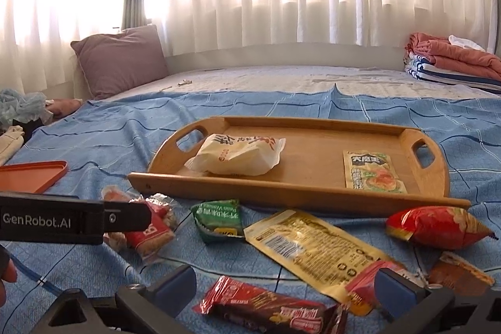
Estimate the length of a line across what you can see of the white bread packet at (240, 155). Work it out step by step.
Actual size ≈ 9.8 cm
Edges: (196, 153), (280, 158)
Size in the image = √((280 − 196)² + (158 − 153)²) = 84 px
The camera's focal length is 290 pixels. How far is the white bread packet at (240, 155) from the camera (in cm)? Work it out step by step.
Distance = focal length × actual size / size in the image = 290 × 9.8 / 84 = 33.8 cm
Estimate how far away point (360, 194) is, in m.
0.26
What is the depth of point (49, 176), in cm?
38.7
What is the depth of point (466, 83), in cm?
112.4
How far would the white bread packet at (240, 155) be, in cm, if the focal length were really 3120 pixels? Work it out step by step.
Distance = focal length × actual size / size in the image = 3120 × 9.8 / 84 = 364.0 cm
